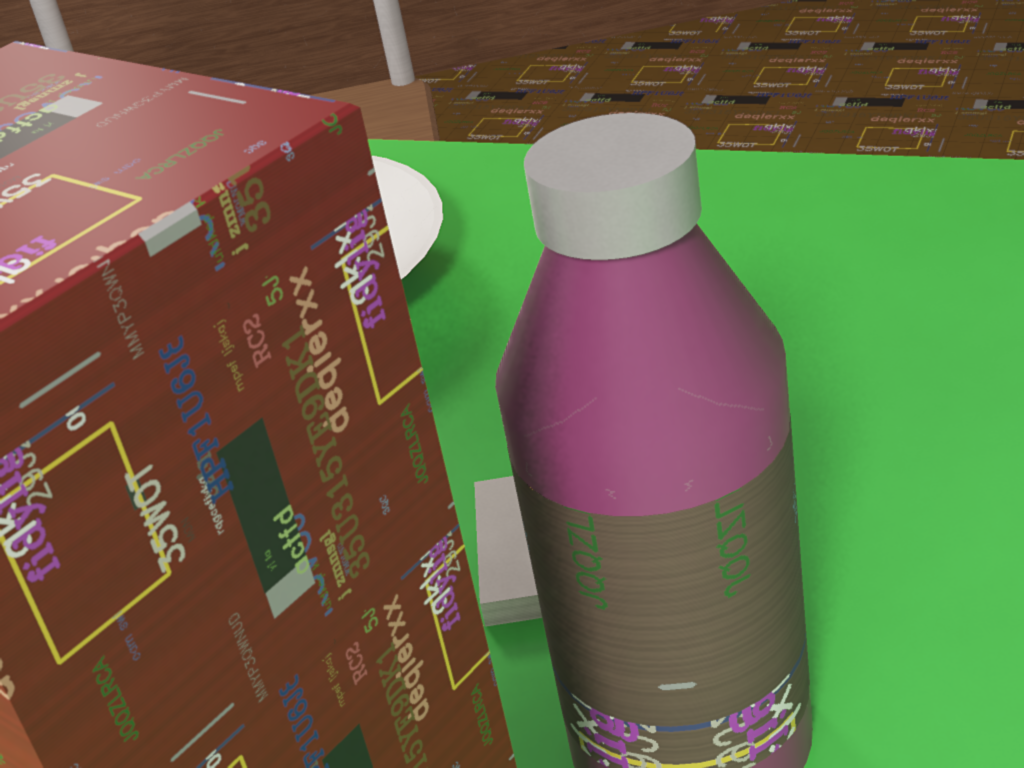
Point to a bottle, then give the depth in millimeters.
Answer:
(654, 465), 264 millimeters

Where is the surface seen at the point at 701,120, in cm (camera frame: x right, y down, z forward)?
(33.4, -46.4, 263.5)

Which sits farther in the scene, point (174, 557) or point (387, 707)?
point (387, 707)

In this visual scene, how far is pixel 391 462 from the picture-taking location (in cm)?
20.0

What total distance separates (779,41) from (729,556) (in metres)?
2.715

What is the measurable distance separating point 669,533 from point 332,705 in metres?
0.089

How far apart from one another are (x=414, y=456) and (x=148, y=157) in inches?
2.16

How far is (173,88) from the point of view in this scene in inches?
7.58

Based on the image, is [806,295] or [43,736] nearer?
[43,736]

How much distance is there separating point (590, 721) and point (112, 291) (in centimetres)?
18.5

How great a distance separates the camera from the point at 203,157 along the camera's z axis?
0.567 feet

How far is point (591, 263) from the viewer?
0.852ft

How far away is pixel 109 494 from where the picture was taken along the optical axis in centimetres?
16.4

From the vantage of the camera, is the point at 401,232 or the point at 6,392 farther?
the point at 401,232

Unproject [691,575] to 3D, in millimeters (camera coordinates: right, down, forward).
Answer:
(34, 36, 279)

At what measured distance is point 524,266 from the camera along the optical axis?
531 millimetres

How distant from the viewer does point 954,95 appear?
2.554 m

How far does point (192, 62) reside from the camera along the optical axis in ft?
9.679
